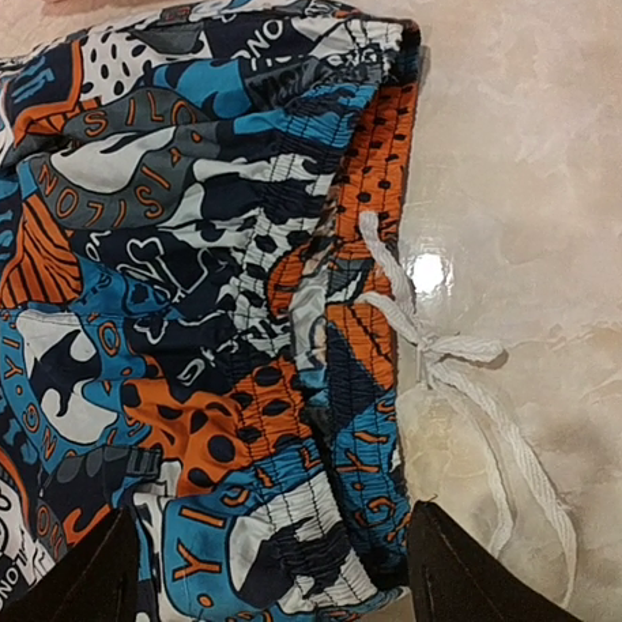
Determine if the end effector, advanced 1 inch along its pointing direction, would still be short of the white drawstring at pixel x=438, y=353. Reply YES or NO. YES
To center the gripper on the white drawstring at pixel x=438, y=353, go left or right? right
